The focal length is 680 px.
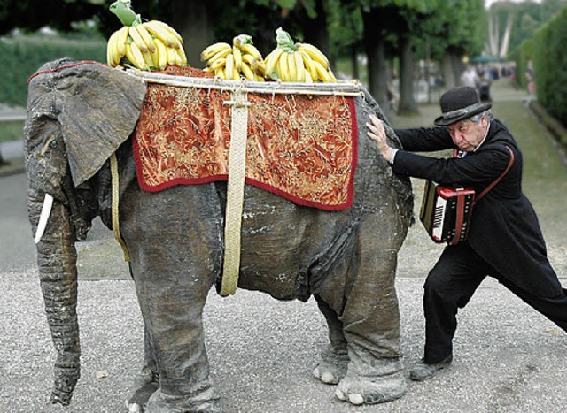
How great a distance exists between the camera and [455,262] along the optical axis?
3.96 meters

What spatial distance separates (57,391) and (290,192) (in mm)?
1460

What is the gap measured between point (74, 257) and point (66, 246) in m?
0.09

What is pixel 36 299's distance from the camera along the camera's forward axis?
576 cm

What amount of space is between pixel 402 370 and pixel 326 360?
0.46m

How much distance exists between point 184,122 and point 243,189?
407 millimetres

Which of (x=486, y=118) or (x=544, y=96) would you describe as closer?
(x=486, y=118)

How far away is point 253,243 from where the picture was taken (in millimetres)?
3291

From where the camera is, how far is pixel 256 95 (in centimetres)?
322

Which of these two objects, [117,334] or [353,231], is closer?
[353,231]

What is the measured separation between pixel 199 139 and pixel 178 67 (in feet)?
1.40

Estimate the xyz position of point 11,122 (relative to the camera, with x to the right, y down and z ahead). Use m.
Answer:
(-10.21, -3.15, 25.44)

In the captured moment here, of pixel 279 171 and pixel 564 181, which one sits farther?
pixel 564 181

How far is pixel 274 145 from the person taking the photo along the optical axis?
3229 mm

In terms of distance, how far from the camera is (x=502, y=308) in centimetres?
514

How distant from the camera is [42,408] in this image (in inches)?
148

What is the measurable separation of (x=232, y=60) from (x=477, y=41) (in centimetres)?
3880

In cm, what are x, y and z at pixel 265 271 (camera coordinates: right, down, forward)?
(-9, 32, 340)

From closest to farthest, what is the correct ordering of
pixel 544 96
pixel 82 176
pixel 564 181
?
pixel 82 176
pixel 564 181
pixel 544 96

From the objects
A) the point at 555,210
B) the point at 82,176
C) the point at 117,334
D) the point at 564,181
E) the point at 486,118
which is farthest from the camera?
the point at 564,181

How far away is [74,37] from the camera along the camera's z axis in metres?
51.2

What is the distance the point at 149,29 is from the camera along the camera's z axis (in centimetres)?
326

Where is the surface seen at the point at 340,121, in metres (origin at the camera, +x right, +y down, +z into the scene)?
(0.28, -0.42, 3.36)
